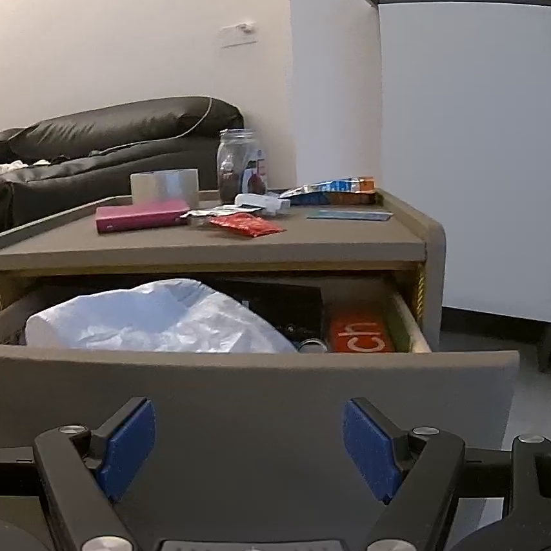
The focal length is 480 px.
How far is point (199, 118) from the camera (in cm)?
155.9
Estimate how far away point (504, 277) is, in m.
1.016
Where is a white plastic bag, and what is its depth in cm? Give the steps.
Location: (151, 320)
Endpoints: (36, 313), (262, 317)
Size in pixels = √((262 - 36)² + (317 - 313)²) = 226 px
Physical size ≈ 14.7 cm
Depth = focal length · physical size / size in pixels = 480 · 14.7 / 226 = 31.2 cm
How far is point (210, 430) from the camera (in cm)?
22.1
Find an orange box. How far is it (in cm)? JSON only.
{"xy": [360, 337], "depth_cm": 40.8}
